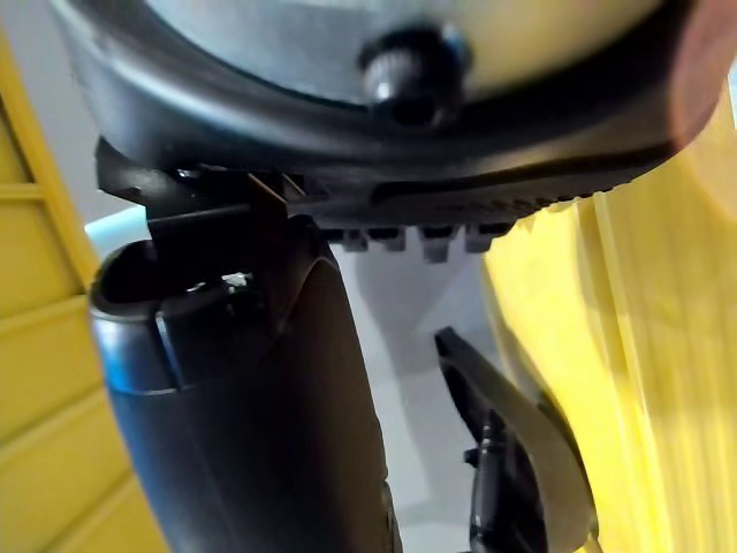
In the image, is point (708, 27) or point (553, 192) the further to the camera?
point (553, 192)

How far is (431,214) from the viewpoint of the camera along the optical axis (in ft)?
0.27

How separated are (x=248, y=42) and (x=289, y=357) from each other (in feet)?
0.15

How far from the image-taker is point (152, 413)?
57mm

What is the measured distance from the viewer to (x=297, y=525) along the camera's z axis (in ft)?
0.21

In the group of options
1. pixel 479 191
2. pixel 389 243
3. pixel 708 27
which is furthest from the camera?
pixel 389 243

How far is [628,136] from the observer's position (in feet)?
0.18

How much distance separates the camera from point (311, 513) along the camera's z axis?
0.07 m

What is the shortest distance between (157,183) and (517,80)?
0.207ft

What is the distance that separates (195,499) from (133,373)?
0.03 m

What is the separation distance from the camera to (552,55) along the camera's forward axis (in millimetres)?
46

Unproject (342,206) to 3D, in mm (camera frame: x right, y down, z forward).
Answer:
(-8, -17, 79)

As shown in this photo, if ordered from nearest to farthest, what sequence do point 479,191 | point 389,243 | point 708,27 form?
1. point 708,27
2. point 479,191
3. point 389,243

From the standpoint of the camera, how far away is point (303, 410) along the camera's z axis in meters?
0.06

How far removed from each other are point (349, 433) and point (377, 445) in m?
0.02

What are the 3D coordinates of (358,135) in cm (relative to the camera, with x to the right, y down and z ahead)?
(-0.3, -2.1, 5.1)

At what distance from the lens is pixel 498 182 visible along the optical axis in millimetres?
65

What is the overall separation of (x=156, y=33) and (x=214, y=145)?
0.01 m

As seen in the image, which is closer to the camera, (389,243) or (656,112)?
(656,112)

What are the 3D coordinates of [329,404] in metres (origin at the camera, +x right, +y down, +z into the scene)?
(-0.009, 0.025, 0.070)

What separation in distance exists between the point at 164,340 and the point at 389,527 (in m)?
0.09

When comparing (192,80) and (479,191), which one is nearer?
(192,80)

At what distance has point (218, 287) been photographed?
0.06m
